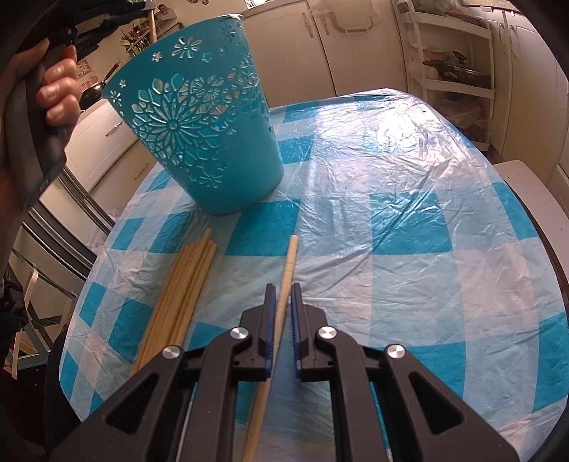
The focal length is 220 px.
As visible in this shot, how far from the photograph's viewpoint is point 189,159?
0.147 m

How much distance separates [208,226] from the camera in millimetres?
200

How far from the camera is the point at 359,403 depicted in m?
0.044

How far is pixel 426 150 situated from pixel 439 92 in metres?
0.805

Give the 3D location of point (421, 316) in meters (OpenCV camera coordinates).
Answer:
(0.073, 0.042, 0.095)

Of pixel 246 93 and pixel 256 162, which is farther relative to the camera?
pixel 256 162

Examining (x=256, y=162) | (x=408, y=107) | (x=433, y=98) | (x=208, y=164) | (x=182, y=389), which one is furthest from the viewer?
(x=433, y=98)

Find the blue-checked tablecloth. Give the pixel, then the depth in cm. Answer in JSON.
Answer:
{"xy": [408, 231], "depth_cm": 12.9}

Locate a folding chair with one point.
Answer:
(32, 320)

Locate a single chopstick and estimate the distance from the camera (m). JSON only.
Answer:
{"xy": [289, 263], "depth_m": 0.143}

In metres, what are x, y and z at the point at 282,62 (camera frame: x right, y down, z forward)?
(-0.010, -0.857, 0.813)

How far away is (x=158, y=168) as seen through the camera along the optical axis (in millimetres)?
356

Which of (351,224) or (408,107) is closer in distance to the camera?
(351,224)

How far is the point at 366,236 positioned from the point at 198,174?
134 millimetres

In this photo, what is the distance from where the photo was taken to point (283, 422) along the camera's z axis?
82mm

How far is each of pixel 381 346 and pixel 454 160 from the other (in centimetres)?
17.3

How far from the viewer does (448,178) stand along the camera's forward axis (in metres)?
0.138

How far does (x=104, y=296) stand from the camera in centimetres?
19.0

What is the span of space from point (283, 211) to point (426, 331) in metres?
0.137

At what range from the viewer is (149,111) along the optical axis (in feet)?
0.352
